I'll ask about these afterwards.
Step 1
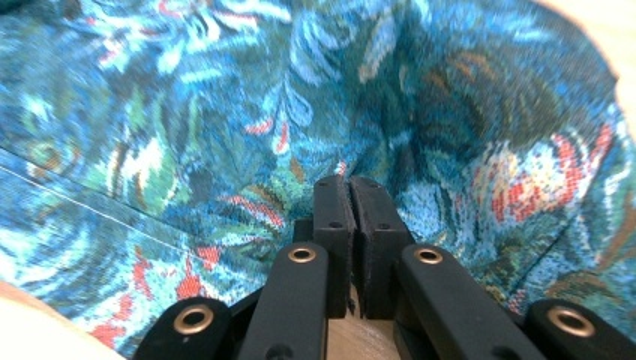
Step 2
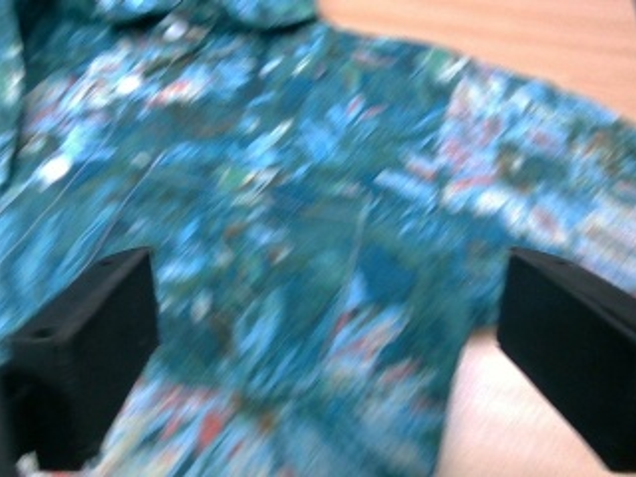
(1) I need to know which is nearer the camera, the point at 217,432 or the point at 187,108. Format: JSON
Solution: {"value": "point at 217,432"}
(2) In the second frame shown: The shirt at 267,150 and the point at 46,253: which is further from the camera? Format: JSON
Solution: {"value": "shirt at 267,150"}
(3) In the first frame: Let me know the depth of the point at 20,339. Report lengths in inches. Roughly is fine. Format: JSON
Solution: {"value_in": 4}
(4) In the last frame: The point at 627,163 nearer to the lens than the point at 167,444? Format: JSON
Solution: {"value": false}
